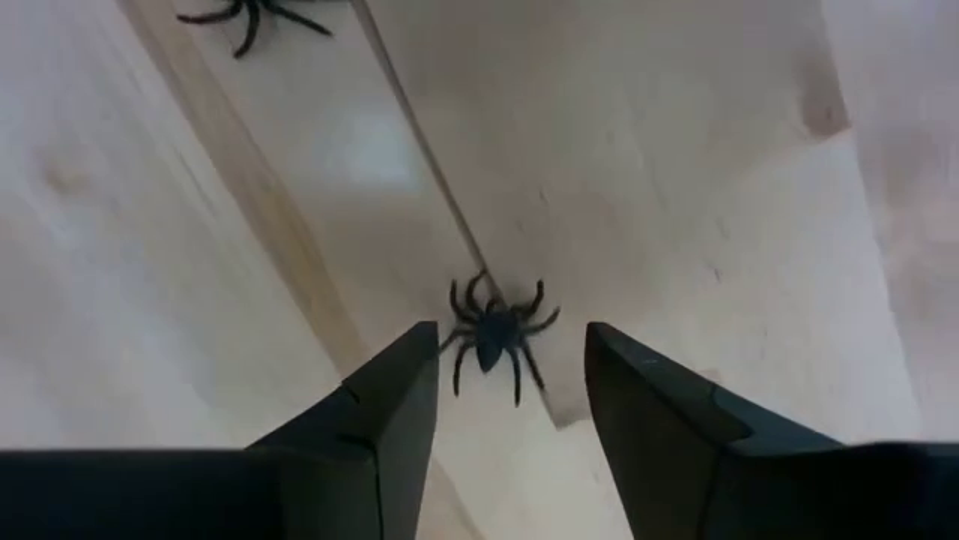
### Drawing a vertical divider line midway between the black spider at pixel (307, 23) and the dark spider at pixel (495, 329), which side of it is the black spider at pixel (307, 23) on, left or right?
left

### In standard image coordinates, where y grows downward, which of the black spider at pixel (307, 23) or the dark spider at pixel (495, 329) has the larger y value?
the dark spider

### If the gripper ignored the item closer to the image's top edge, which of the black spider at pixel (307, 23) or the dark spider at pixel (495, 329) would it pick?
the dark spider

### Rotate this picture by 180°. Which side is the dark spider at pixel (495, 329) on relative to the black spider at pixel (307, 23), left or right?
left

